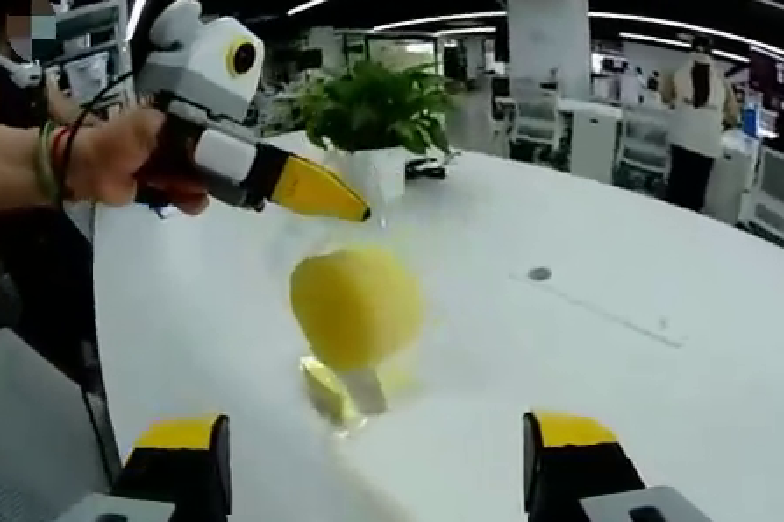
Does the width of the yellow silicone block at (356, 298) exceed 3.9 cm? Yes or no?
Yes.
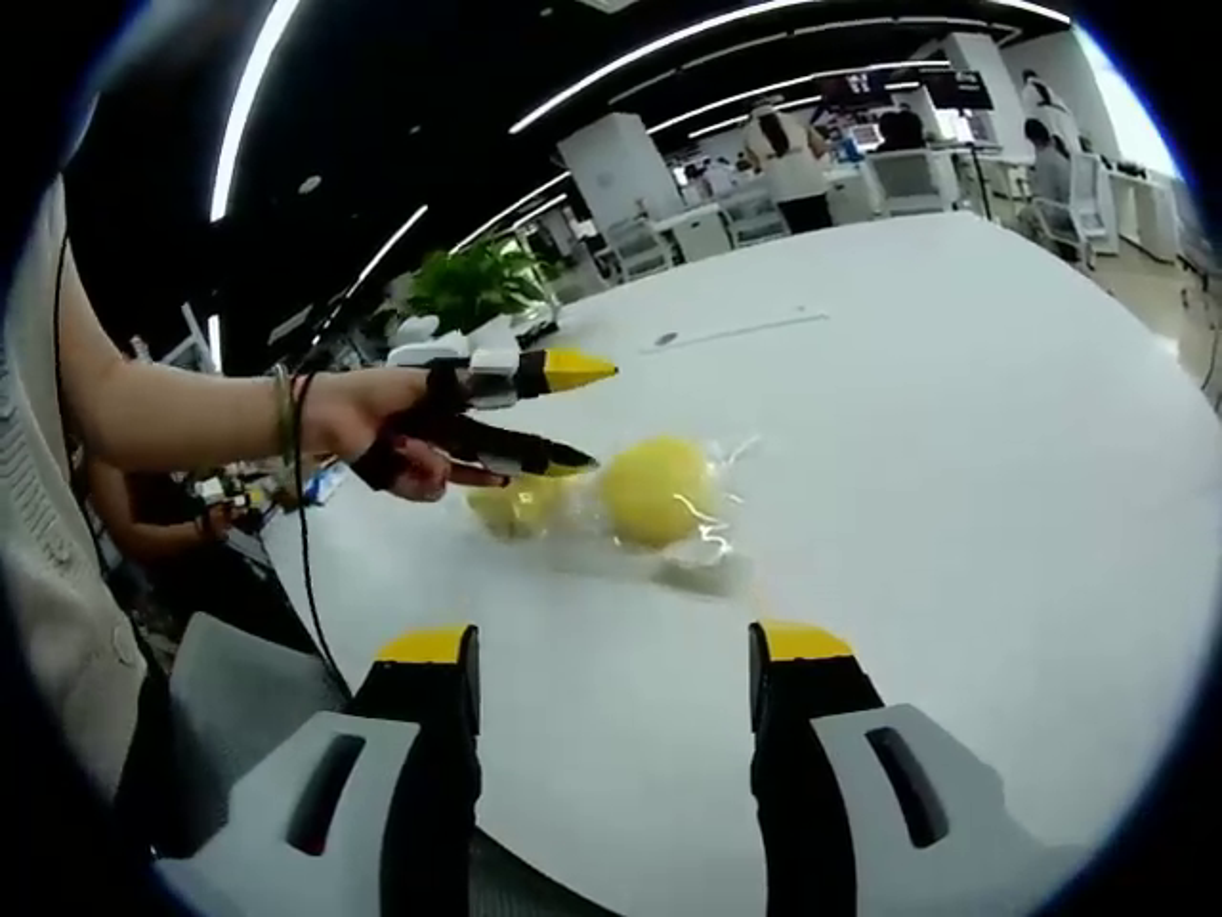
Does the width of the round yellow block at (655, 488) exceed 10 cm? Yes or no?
No.
